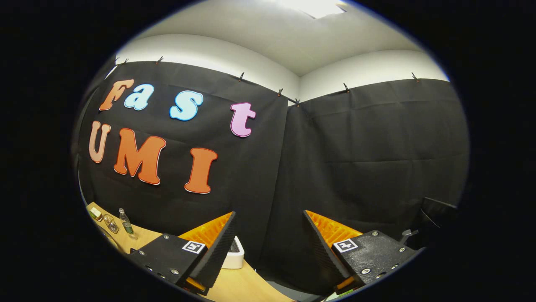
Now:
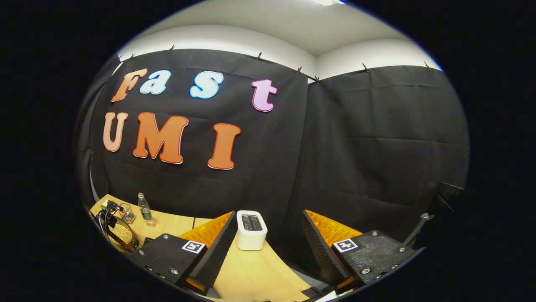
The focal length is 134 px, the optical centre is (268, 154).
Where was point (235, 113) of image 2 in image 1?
[212, 137]
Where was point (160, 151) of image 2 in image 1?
[138, 170]
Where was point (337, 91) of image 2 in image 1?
[316, 114]
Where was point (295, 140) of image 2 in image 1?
[272, 164]
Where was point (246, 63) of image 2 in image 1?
[227, 83]
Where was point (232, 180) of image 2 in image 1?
[209, 204]
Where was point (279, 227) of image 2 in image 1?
[260, 247]
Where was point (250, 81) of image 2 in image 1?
[229, 103]
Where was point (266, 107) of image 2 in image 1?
[244, 132]
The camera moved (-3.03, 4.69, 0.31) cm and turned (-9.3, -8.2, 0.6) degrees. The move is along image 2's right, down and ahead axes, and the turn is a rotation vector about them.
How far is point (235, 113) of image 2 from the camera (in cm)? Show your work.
In image 1: (212, 137)
Lens distortion: too large to triangulate
Estimated depth ≈ 78.2 cm
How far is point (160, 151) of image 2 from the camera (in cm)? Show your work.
In image 1: (138, 170)
Lens distortion: too large to triangulate
Estimated depth ≈ 61.0 cm
